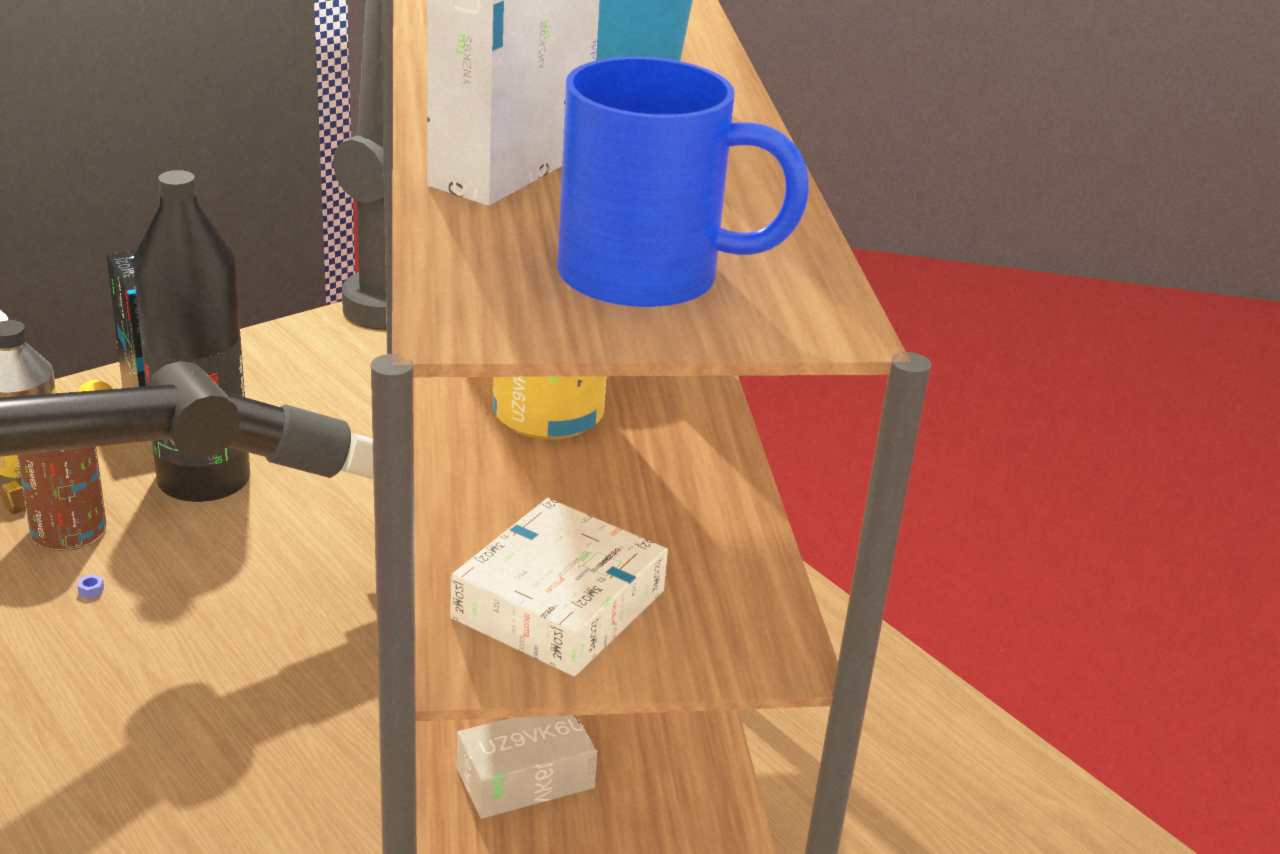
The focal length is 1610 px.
Q: Find the depth of the box at <525, 762>. Give it in m.
A: 0.94 m
Q: Is the mug at <657, 181> nearer the camera than the bottle at <190, 326> is?
A: yes
Q: Please tell me the depth of the spot at pixel <364, 278> as seen from the camera. Give it in m.
A: 1.81 m
Q: Let me know whether the spot at pixel <860, 693> is farther from the camera than 0.3 m.
A: yes
